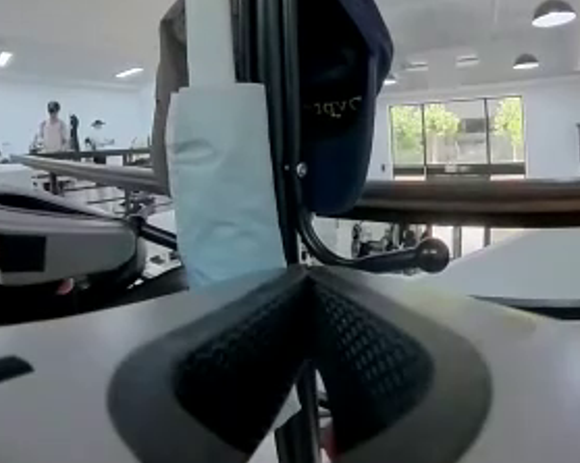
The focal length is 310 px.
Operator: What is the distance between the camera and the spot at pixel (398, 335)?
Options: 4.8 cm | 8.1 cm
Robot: 8.1 cm
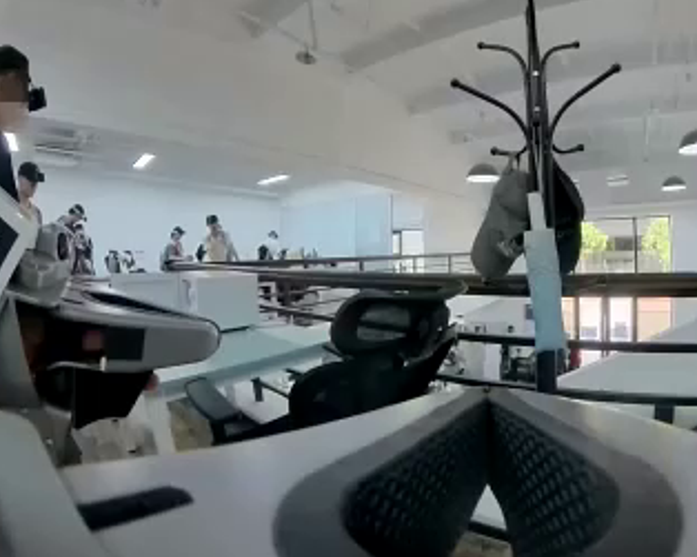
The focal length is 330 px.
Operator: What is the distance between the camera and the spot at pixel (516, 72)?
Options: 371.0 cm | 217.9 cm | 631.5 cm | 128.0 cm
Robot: 371.0 cm
